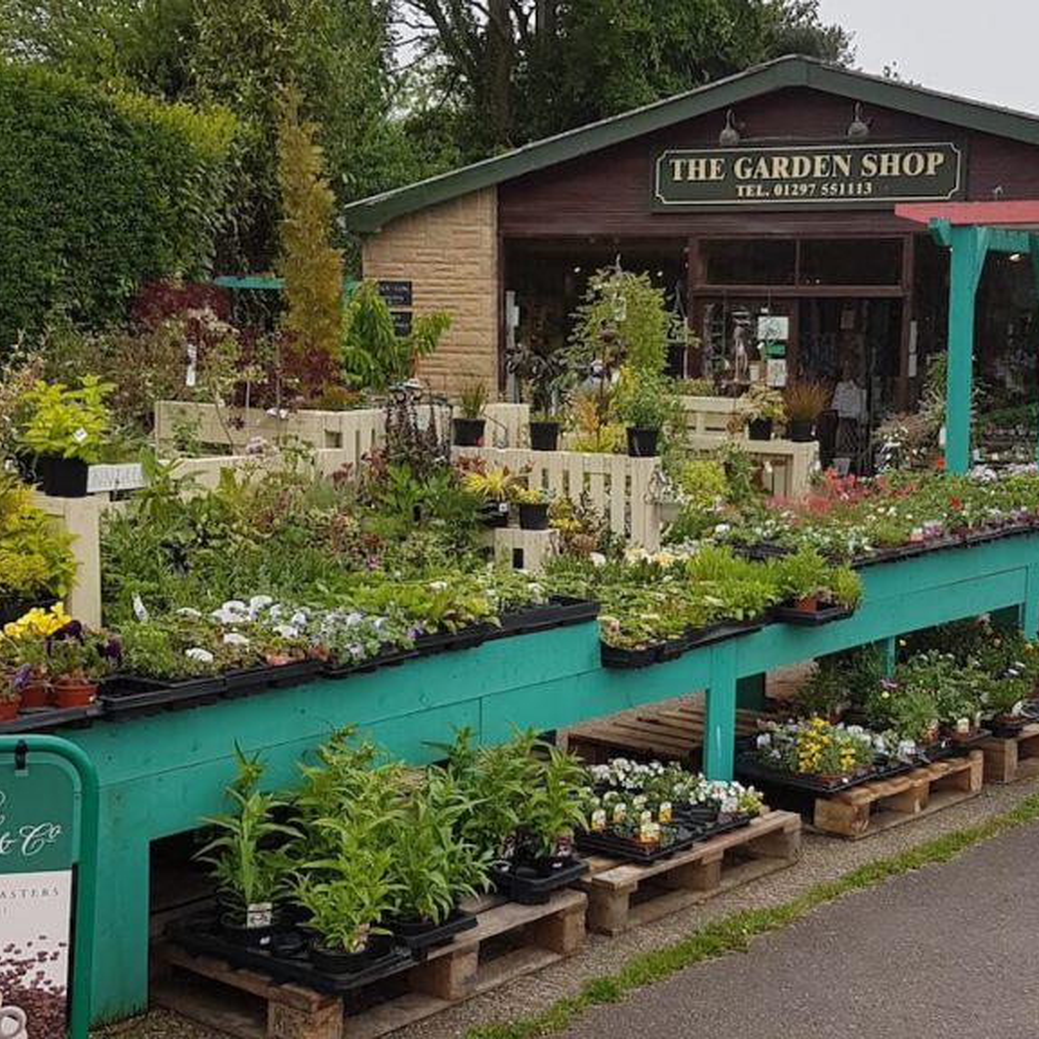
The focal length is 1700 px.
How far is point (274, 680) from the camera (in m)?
5.180
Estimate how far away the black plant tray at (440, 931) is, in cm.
510.7
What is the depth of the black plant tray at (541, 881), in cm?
566.8
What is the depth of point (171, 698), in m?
4.910
